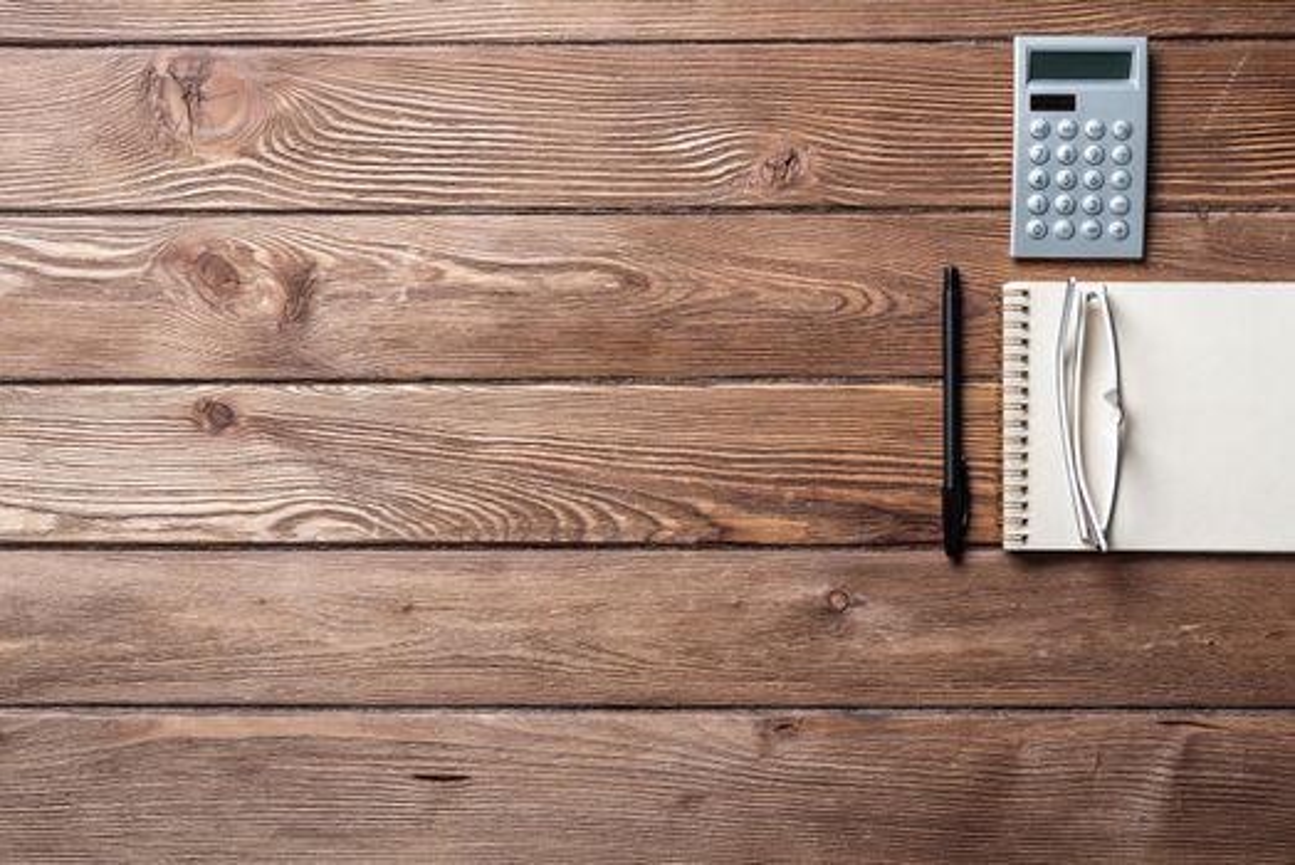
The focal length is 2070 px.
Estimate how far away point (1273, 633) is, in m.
1.056
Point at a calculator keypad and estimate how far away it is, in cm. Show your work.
Location: (1091, 179)
Endpoints: (1073, 236), (1088, 119)
Apparent size = sqrt((1088 - 1073)^2 + (236 - 119)^2) = 118 px
True size: about 5.9 cm
Depth = focal length * true size / apparent size = 2070 * 5.9 / 118 = 103.5 cm
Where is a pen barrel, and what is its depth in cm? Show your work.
Location: (952, 369)
Endpoints: (950, 480), (952, 275)
Apparent size = sqrt((952 - 950)^2 + (480 - 275)^2) = 205 px
True size: about 10.4 cm
Depth = focal length * true size / apparent size = 2070 * 10.4 / 205 = 105.0 cm
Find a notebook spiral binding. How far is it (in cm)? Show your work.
Location: (1016, 416)
Endpoints: (1016, 287), (1016, 547)
Apparent size = 547 - 287 = 260 px
True size: about 13.1 cm
Depth = focal length * true size / apparent size = 2070 * 13.1 / 260 = 104.3 cm
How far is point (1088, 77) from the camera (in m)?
1.050
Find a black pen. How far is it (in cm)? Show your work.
Location: (952, 421)
Endpoints: (952, 268), (955, 557)
Apparent size = sqrt((955 - 952)^2 + (557 - 268)^2) = 289 px
True size: about 14.7 cm
Depth = focal length * true size / apparent size = 2070 * 14.7 / 289 = 105.3 cm
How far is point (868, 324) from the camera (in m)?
1.060
